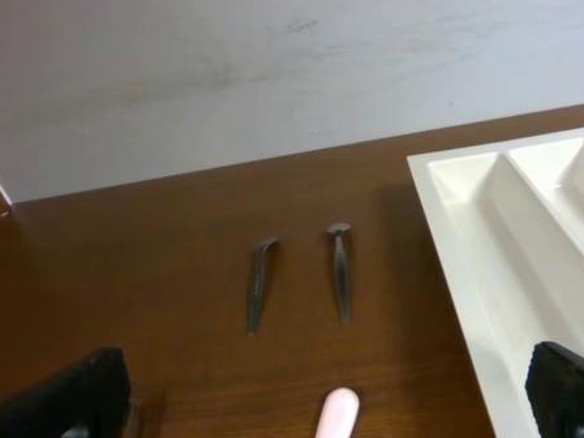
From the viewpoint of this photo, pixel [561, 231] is 28 cm away.
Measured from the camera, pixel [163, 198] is 59 cm away.
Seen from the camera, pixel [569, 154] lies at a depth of 38 cm.
